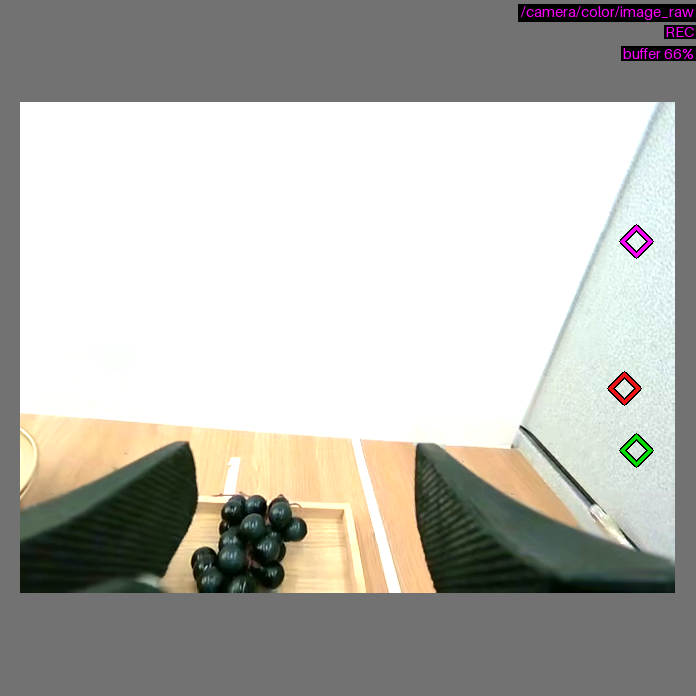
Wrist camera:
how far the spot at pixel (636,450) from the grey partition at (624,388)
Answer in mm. about 70 mm
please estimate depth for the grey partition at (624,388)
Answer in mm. about 462 mm
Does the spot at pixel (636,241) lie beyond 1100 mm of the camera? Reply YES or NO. NO
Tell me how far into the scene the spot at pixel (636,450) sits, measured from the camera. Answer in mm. about 445 mm
